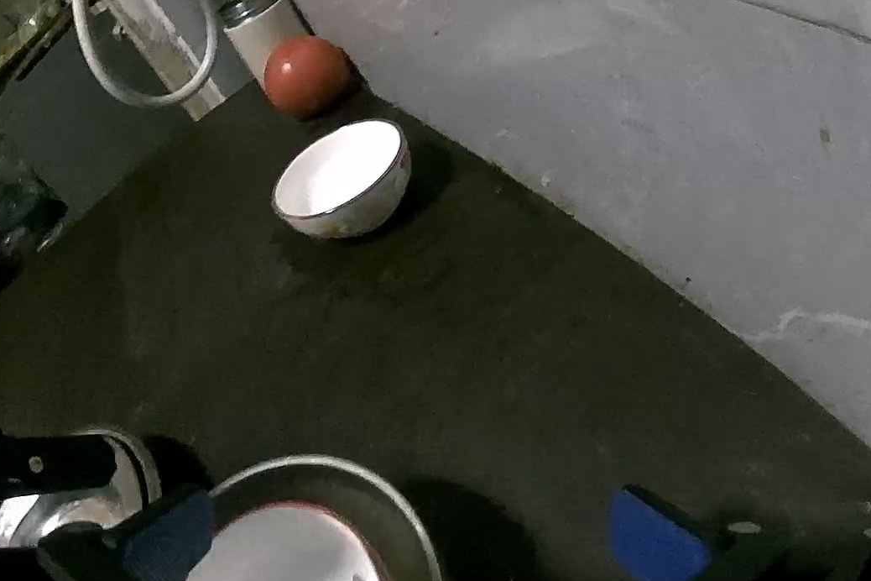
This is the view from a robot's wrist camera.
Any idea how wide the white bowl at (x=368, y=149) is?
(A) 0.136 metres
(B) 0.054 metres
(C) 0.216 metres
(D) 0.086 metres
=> D
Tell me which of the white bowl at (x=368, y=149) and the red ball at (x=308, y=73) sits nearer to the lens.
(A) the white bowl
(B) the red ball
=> A
